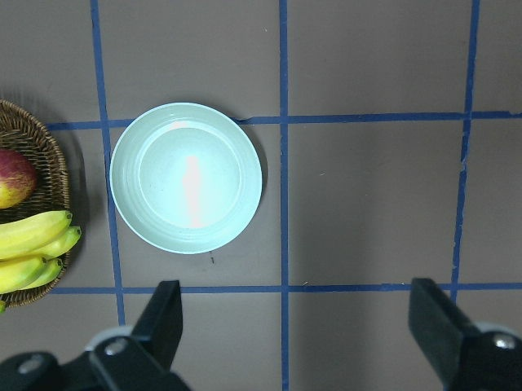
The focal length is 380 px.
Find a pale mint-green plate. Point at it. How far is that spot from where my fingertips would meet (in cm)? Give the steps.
Where the fingertips would meet: at (295, 286), depth ≈ 15.9 cm
Pale mint-green plate: at (185, 174), depth ≈ 50.9 cm
Forward = object depth − fingertip depth = 50.9 − 15.9 = 35.0 cm
Right of the fingertips ≈ -12.1 cm
Down from the fingertips ≈ -6.5 cm
Straight-line distance = √(forward² + right² + down²) = √(35.0² + (-12.1)² + (-6.5)²) = 37.6 cm
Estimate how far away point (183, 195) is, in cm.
51.4
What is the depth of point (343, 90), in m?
0.491
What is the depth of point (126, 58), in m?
0.490
